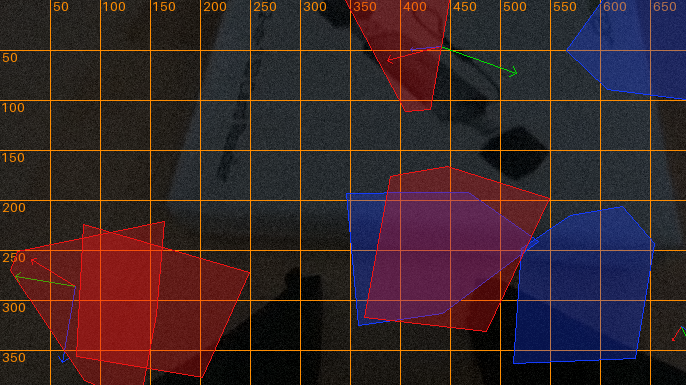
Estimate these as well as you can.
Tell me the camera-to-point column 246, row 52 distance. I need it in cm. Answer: 12.5
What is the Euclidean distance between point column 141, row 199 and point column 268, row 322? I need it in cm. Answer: 6.3
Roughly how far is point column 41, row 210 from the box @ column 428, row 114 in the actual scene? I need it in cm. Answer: 10.4
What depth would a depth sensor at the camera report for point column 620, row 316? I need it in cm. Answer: 9.8
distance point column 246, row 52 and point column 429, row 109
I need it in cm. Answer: 5.1
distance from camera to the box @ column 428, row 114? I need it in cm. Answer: 11.1
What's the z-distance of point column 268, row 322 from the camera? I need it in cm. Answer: 7.8
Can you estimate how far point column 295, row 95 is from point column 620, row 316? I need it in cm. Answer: 9.2
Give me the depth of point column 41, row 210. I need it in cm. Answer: 12.3
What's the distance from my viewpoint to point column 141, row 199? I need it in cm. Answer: 12.2
